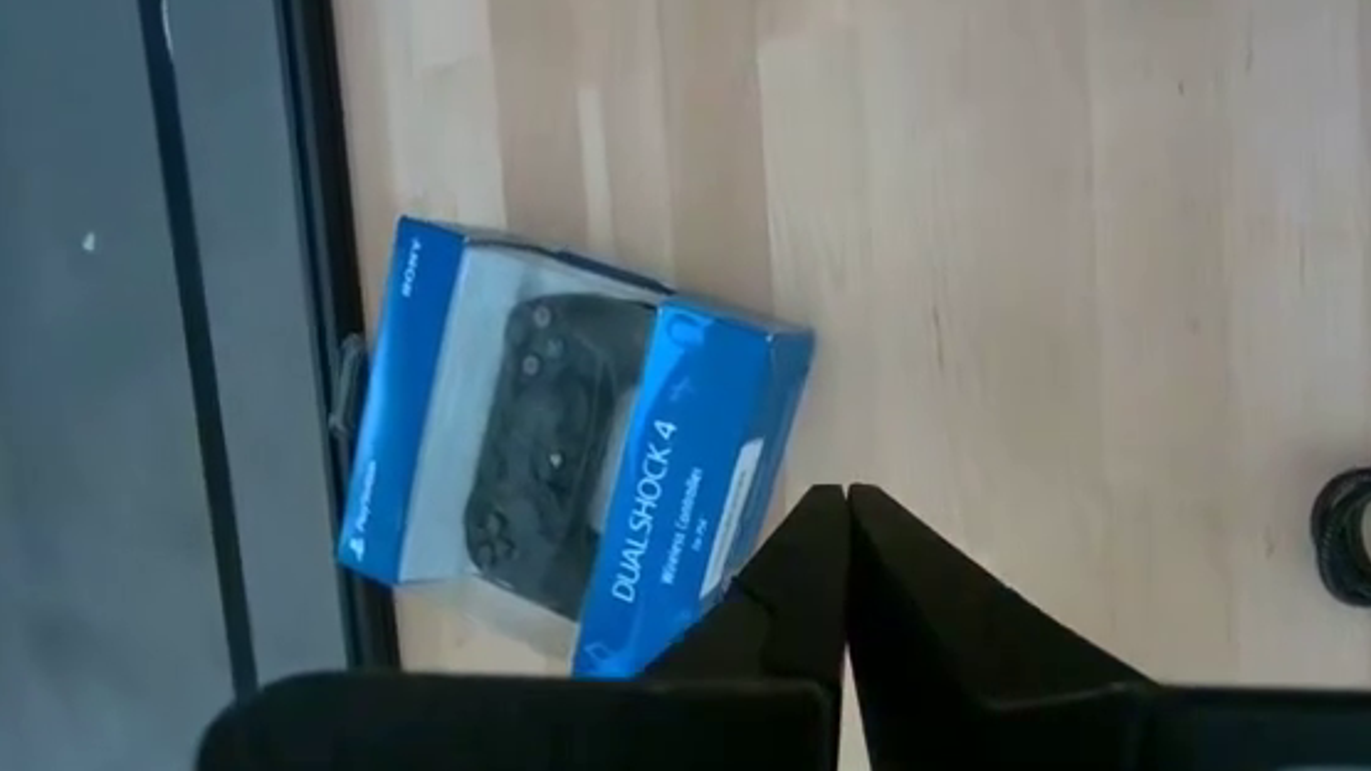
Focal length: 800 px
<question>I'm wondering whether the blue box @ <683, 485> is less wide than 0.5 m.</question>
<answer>Yes</answer>
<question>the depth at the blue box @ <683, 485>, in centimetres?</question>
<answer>32.6 cm</answer>
